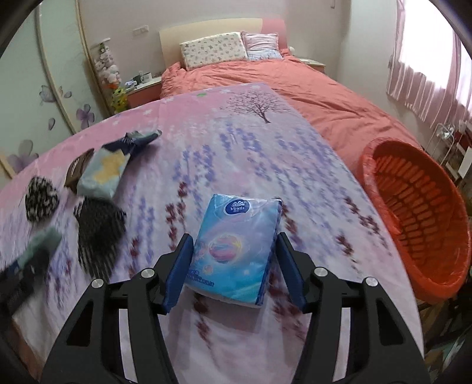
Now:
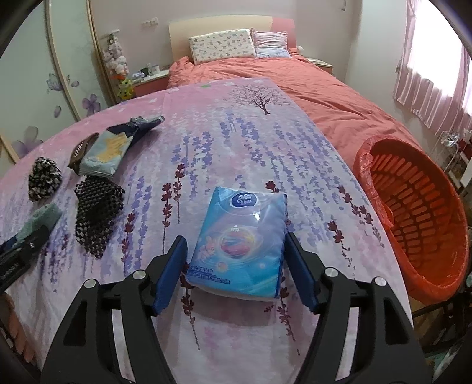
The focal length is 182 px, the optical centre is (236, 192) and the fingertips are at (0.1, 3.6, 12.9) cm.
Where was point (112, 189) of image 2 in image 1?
[112, 212]
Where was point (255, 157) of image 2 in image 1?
[260, 171]
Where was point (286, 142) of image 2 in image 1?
[290, 153]
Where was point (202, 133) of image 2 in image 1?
[202, 146]
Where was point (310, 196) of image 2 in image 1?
[318, 211]
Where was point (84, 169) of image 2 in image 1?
[82, 190]
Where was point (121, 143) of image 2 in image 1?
[119, 162]
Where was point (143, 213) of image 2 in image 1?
[147, 237]
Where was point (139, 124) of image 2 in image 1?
[136, 140]
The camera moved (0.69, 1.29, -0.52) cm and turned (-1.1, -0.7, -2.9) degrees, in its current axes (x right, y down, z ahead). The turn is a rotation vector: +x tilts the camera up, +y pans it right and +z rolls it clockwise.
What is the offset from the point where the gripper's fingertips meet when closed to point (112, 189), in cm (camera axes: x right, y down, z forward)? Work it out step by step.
Match in image 1: (112, 212)
Lens distortion: too large to triangulate
Depth by eye ≈ 14.1 cm
Right of the camera ≈ -11.5 cm
Down from the camera ≈ -0.3 cm
From the fingertips = (right, down, depth) - fingertips = (-11.5, -0.3, 14.1) - (0.1, 3.6, 12.9) = (-11.6, -3.9, 1.2) cm
Is that point where the fingertips would close? no
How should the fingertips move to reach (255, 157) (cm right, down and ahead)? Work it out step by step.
Match in image 1: (260, 171)
Lens distortion: small
Corrected for the turn = (260, 171) rotated by (1.1, 0.7, 2.9) degrees = (263, 169)
Parallax in y = 169 - 157 = 12 px
Pixels from centre = 169 - 192 = -23 px
Depth = (focal length * move down - pixels from centre * move ahead) / parallax = (182 * 1.29 - (-23) * (-0.52)) / 12 = (234.78 - 11.96) / 12 = 222.82 / 12 = 18.6 cm
Right of the camera = (x - centre x) * depth / focal length = (255 - 236) * 18.6 / 182 = 1.9 cm
Down from the camera = (y - centre y) * depth / focal length = (157 - 192) * 18.6 / 182 = -3.6 cm
From the fingertips = (right, down, depth) - fingertips = (1.9, -3.6, 18.6) - (0.1, 3.6, 12.9) = (1.8, -7.2, 5.7) cm
Is that point where the fingertips would close? no
